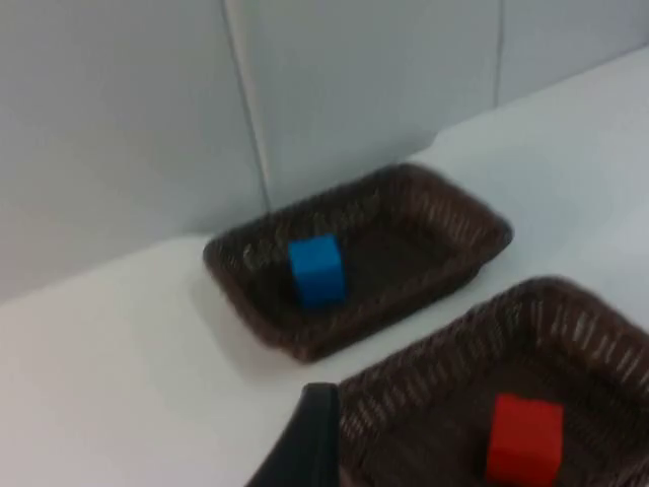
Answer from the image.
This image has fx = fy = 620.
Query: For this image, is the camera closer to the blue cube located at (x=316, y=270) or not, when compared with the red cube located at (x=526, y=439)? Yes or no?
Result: No
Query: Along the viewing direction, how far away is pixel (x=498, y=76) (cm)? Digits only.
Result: 94.4
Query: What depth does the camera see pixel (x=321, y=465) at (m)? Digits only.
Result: 0.083
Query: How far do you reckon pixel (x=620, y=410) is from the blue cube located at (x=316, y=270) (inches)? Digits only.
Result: 11.7
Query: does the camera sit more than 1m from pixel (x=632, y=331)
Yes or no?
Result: No
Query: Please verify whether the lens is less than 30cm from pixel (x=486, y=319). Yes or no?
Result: No
